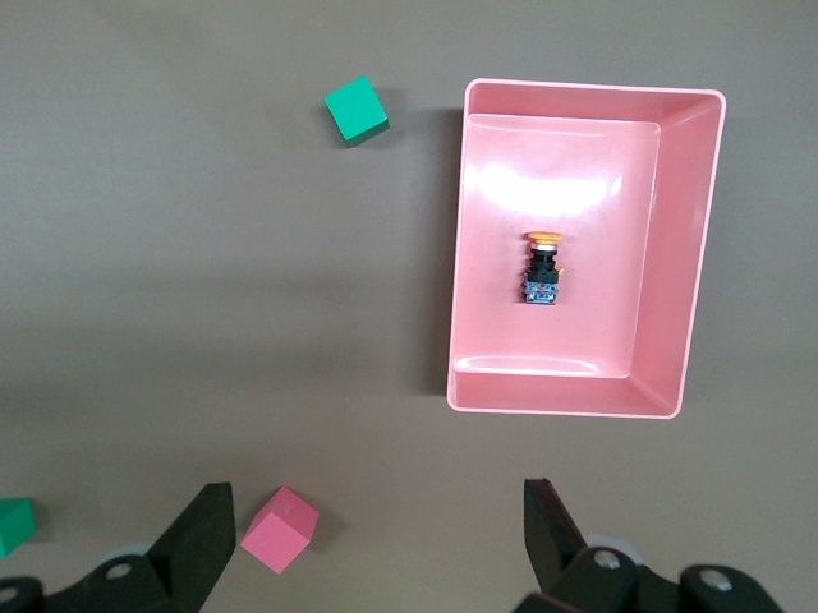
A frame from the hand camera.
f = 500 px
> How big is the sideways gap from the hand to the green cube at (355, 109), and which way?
Left: 4.3 cm
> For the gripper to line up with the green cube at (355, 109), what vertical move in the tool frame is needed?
Up: 22.2 cm
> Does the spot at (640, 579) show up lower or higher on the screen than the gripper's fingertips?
Lower
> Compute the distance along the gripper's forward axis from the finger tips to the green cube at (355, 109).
36.6 cm
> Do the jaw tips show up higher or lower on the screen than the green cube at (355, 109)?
Lower
